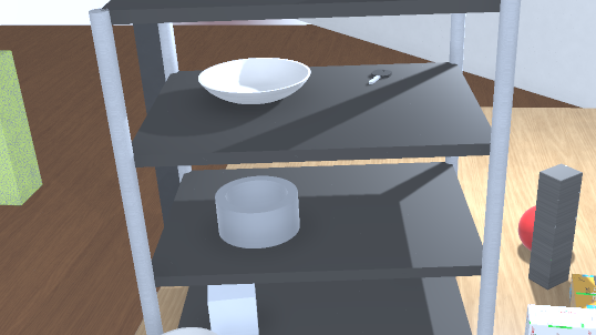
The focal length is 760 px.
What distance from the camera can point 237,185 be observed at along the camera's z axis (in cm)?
96.0

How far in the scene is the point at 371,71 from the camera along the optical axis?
1018 mm

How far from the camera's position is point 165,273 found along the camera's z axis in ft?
2.847

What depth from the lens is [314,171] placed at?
3.596 feet

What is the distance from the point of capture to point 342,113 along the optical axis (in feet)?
2.889

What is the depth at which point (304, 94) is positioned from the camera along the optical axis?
3.104ft

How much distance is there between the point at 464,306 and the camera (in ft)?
3.443

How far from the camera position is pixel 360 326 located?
1000 mm

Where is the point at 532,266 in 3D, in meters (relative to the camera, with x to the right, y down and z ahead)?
(0.344, 0.145, 1.089)

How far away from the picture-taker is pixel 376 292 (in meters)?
1.071
